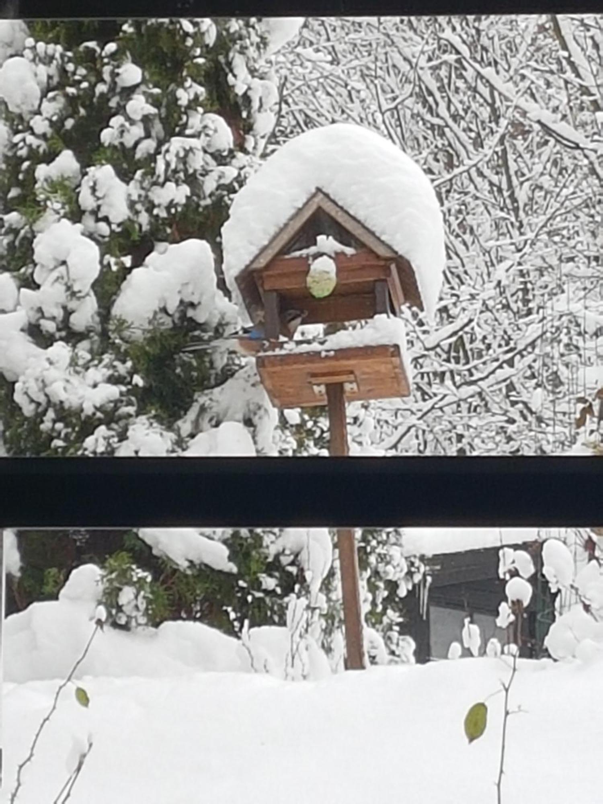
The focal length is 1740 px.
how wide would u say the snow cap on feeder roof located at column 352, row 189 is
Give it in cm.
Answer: roughly 52.0cm
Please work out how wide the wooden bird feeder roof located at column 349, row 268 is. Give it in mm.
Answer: roughly 407mm
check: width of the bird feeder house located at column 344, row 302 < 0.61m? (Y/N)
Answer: Y
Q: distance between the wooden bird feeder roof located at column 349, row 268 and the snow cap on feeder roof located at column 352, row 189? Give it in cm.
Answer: roughly 19.7cm
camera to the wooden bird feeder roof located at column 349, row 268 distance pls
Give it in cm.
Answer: roughly 426.3cm
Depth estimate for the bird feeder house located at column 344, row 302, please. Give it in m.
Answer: roughly 4.303m
